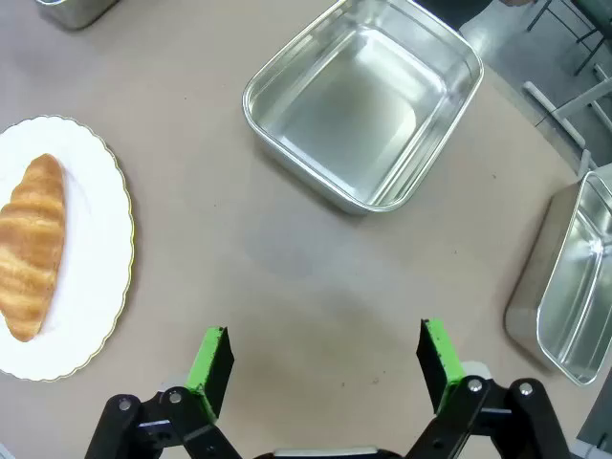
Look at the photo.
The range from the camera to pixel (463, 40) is 23.9 cm.
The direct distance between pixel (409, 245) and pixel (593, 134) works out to 206.3 cm.
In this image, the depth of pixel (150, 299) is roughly 23.6 cm.
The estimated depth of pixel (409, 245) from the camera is 26.7 cm.
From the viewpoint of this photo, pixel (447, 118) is 25.0 cm away.
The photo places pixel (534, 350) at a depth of 23.5 cm.
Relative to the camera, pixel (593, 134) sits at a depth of 144.2 cm.
